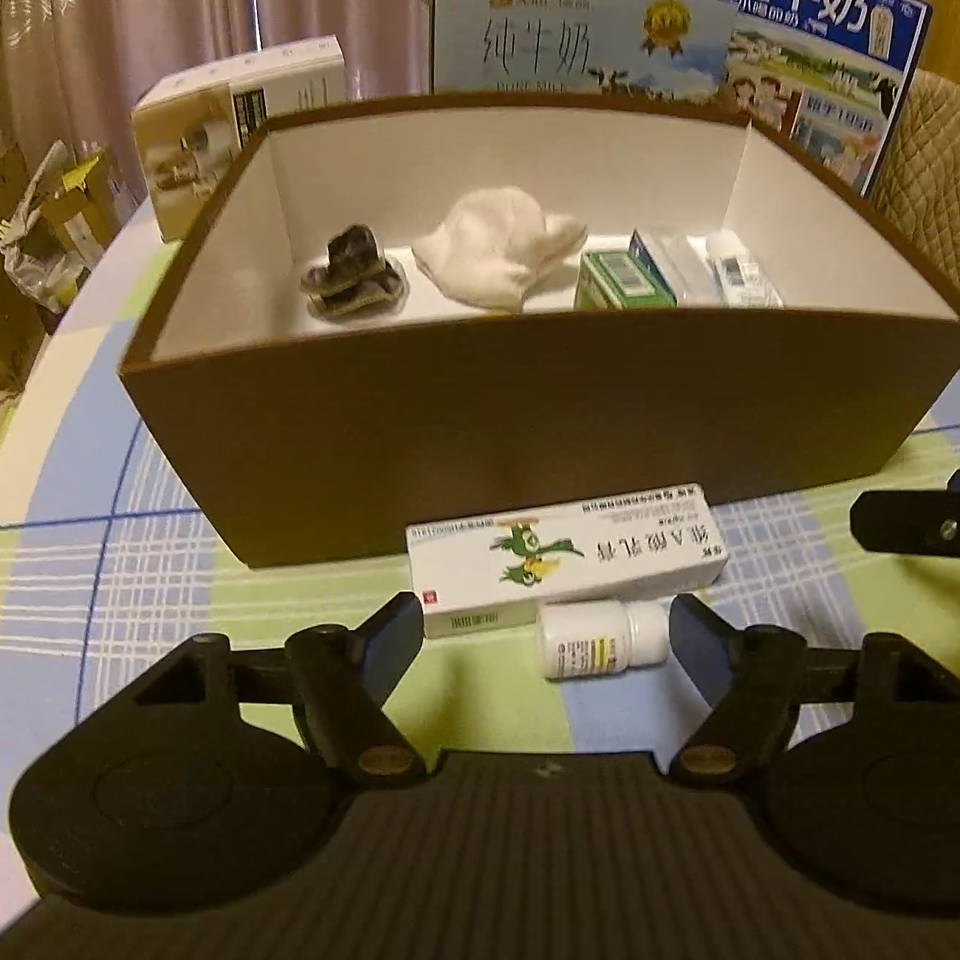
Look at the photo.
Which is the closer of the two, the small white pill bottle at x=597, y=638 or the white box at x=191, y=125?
The small white pill bottle
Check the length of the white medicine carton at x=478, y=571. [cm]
Around 12 cm
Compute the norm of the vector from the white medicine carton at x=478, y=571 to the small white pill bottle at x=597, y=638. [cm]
Around 5 cm
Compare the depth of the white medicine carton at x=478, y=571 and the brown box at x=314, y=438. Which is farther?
The white medicine carton
